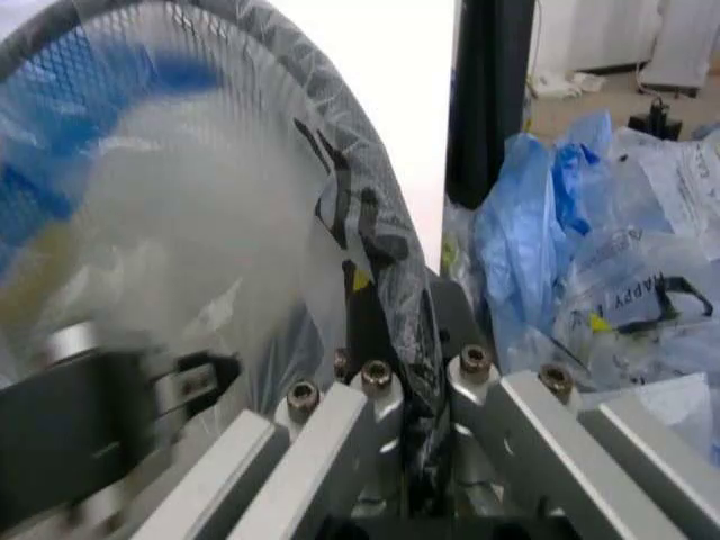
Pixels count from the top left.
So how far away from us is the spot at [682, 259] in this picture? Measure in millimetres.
approx. 485 mm

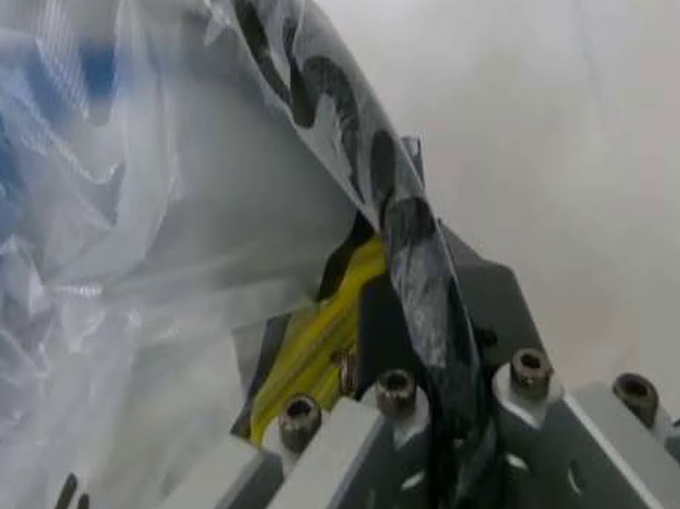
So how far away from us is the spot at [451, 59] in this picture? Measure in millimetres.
approx. 291 mm

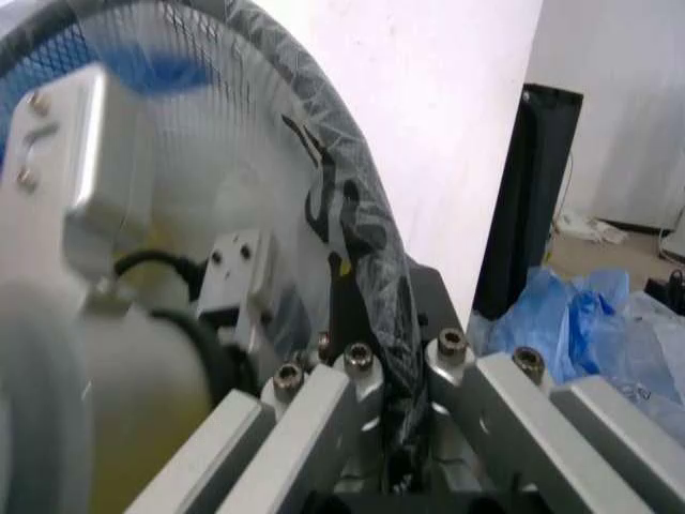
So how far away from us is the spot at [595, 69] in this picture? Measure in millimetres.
approx. 2190 mm

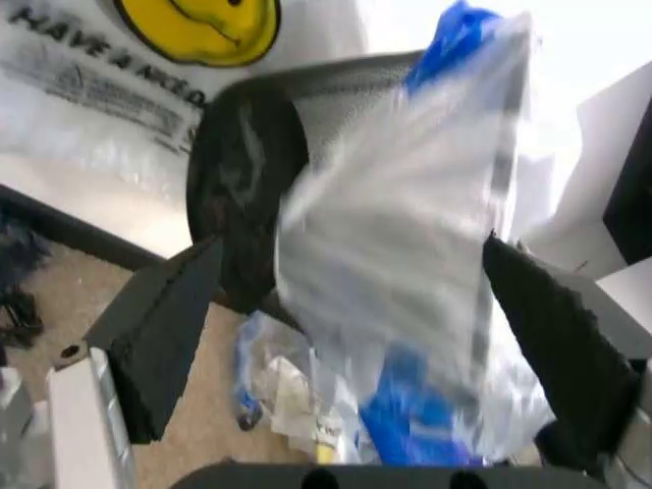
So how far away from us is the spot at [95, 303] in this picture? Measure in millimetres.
approx. 494 mm

